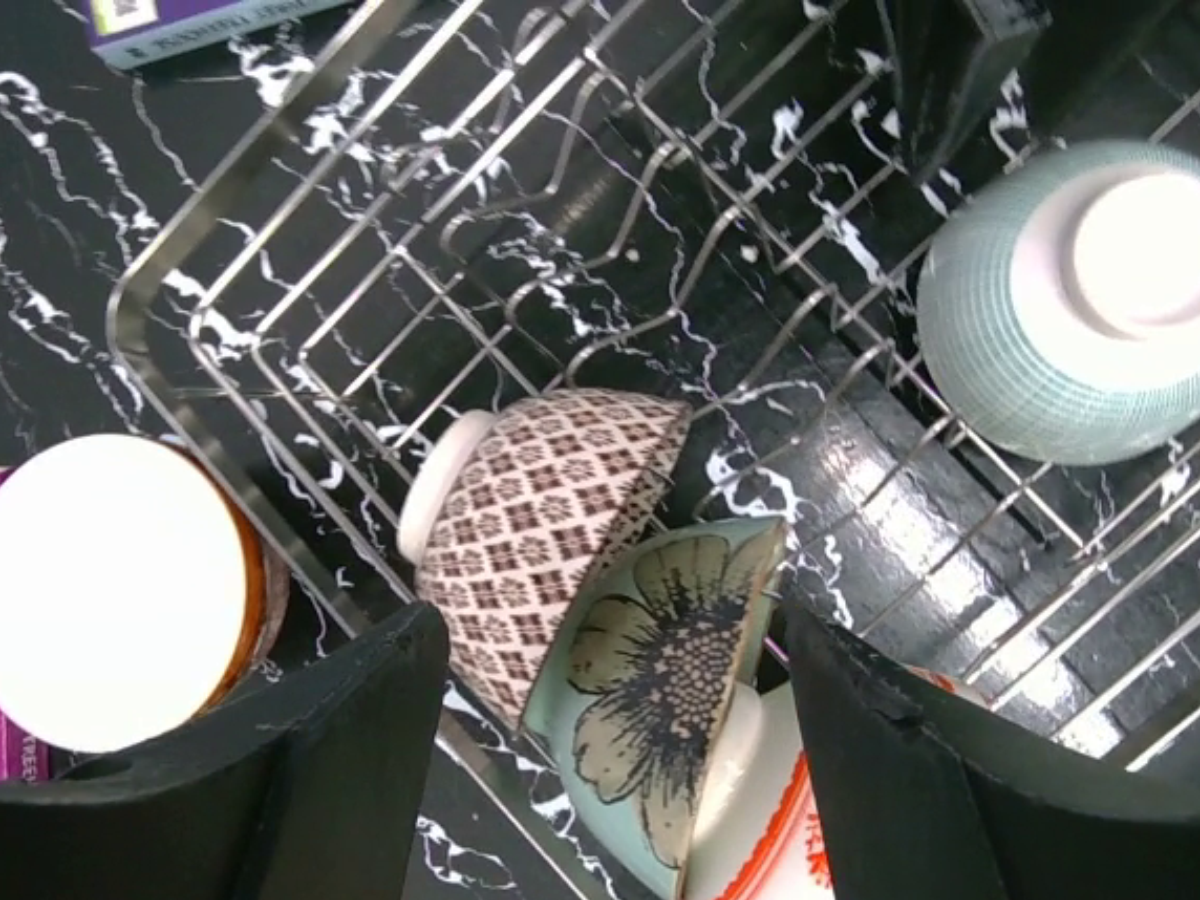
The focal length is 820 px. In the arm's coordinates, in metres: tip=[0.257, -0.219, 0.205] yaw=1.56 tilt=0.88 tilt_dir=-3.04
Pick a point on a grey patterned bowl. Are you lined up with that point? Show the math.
Grey patterned bowl: at (544, 515)
Going straight down, the gripper lands at: (659, 585)
Error right in the image ≈ -0.028 m
Error up in the image ≈ 0.019 m
Image right, in the arm's axes = (cos(yaw), sin(yaw)) = (cos(1.56), sin(1.56)) = (0.011, 1.000)
Image up, in the arm's axes = (-sin(yaw), cos(yaw)) = (-1.000, 0.011)
Move = error right × image right + error up × image up = -0.028 × (0.011, 1.000) + 0.019 × (-1.000, 0.011) = (-0.019, -0.028) m
New position = tip + move = (0.257, -0.219) + (-0.019, -0.028) = (0.238, -0.247) m
Length of the move = √((-0.019)² + (-0.028)²) = 0.034 m
Lined up (within 0.02 m)? 0.034 ≥ 0.02, so no
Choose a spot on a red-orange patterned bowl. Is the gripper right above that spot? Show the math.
Red-orange patterned bowl: at (764, 882)
Going straight down, the gripper lands at: (659, 585)
Error right in the image ≈ 0.028 m
Error up in the image ≈ -0.071 m
Image right, in the arm's axes = (cos(yaw), sin(yaw)) = (cos(1.56), sin(1.56)) = (0.011, 1.000)
Image up, in the arm's axes = (-sin(yaw), cos(yaw)) = (-1.000, 0.011)
Move = error right × image right + error up × image up = 0.028 × (0.011, 1.000) + (-0.071) × (-1.000, 0.011) = (0.071, 0.027) m
New position = tip + move = (0.257, -0.219) + (0.071, 0.027) = (0.328, -0.192) m
Length of the move = √(0.071² + 0.027²) = 0.076 m
Lined up (within 0.02 m)? 0.076 ≥ 0.02, so no
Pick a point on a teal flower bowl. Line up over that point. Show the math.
Teal flower bowl: at (659, 674)
Going straight down, the gripper lands at: (659, 585)
Error right in the image ≈ 0.001 m
Error up in the image ≈ -0.021 m
Image right, in the arm's axes = (cos(yaw), sin(yaw)) = (cos(1.56), sin(1.56)) = (0.011, 1.000)
Image up, in the arm's axes = (-sin(yaw), cos(yaw)) = (-1.000, 0.011)
Move = error right × image right + error up × image up = 0.001 × (0.011, 1.000) + (-0.021) × (-1.000, 0.011) = (0.021, 0.001) m
New position = tip + move = (0.257, -0.219) + (0.021, 0.001) = (0.278, -0.218) m
Length of the move = √(0.021² + 0.001²) = 0.021 m
Lined up before moving (within 0.02 m)? 0.021 ≥ 0.02, so no
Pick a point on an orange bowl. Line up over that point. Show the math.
Orange bowl: at (103, 588)
Going straight down, the gripper lands at: (659, 585)
Error right in the image ≈ -0.210 m
Error up in the image ≈ -0.009 m
Image right, in the arm's axes = (cos(yaw), sin(yaw)) = (cos(1.56), sin(1.56)) = (0.011, 1.000)
Image up, in the arm's axes = (-sin(yaw), cos(yaw)) = (-1.000, 0.011)
Move = error right × image right + error up × image up = -0.210 × (0.011, 1.000) + (-0.009) × (-1.000, 0.011) = (0.007, -0.210) m
New position = tip + move = (0.257, -0.219) + (0.007, -0.210) = (0.264, -0.429) m
Length of the move = √(0.007² + (-0.210)²) = 0.210 m
Lined up before moving (within 0.02 m)? 0.210 ≥ 0.02, so no
